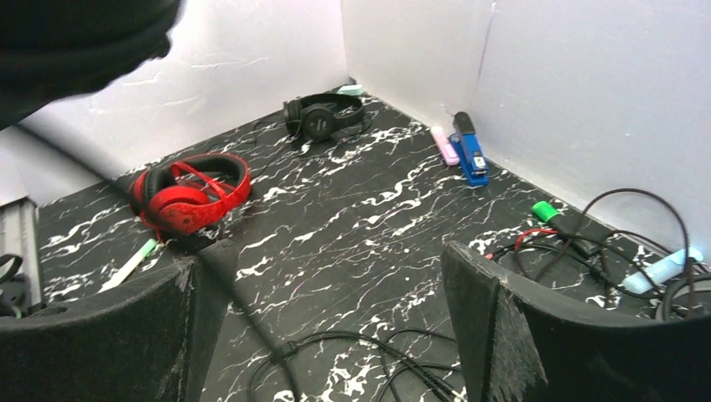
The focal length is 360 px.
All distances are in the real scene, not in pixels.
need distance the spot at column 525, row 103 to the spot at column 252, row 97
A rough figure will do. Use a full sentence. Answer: The vector from the spot at column 525, row 103 to the spot at column 252, row 97 has a length of 0.57 meters.
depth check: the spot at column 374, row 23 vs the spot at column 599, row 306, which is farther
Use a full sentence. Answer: Between the spot at column 374, row 23 and the spot at column 599, row 306, the one lying at greater depth is the spot at column 374, row 23.
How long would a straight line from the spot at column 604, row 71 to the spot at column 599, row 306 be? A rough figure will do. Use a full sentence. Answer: The spot at column 604, row 71 and the spot at column 599, row 306 are 0.30 meters apart.
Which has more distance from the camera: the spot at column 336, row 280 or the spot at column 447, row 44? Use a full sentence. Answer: Between the spot at column 447, row 44 and the spot at column 336, row 280, the one lying at greater depth is the spot at column 447, row 44.
